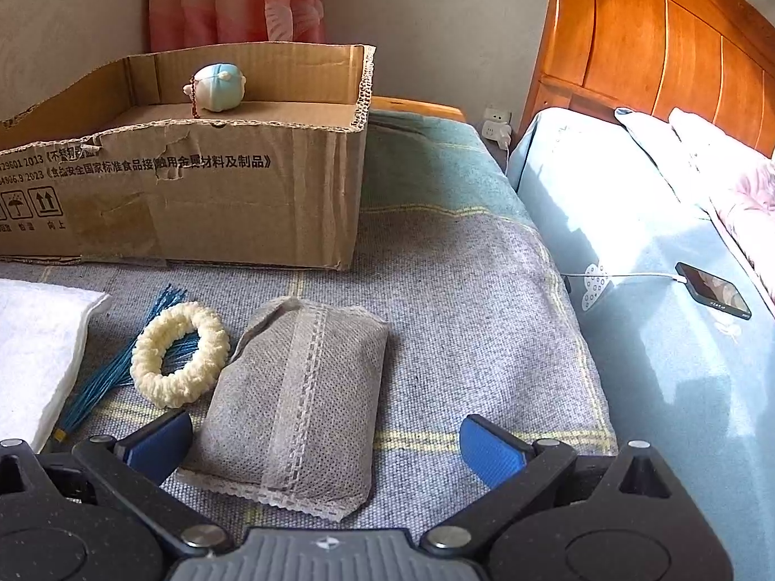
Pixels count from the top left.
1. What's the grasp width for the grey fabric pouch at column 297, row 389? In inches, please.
2.3
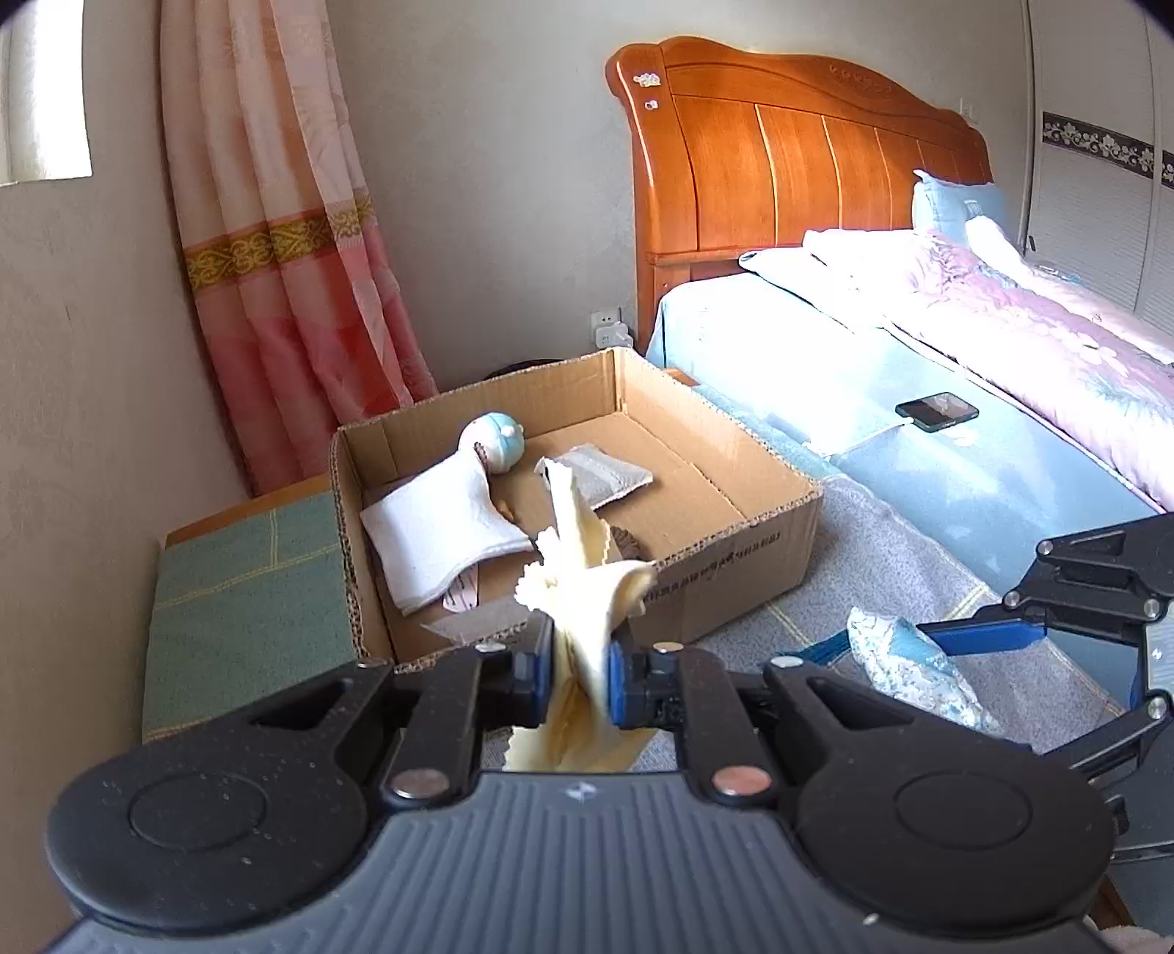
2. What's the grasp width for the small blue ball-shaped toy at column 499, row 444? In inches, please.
1.8
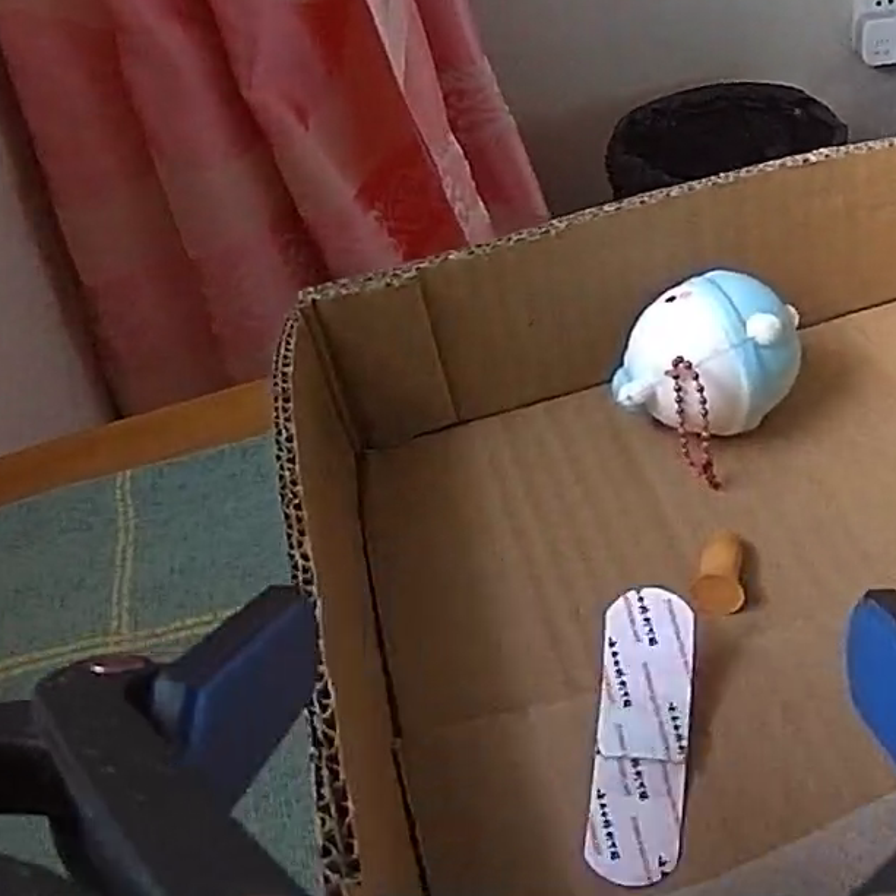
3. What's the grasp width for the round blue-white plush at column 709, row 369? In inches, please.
1.9
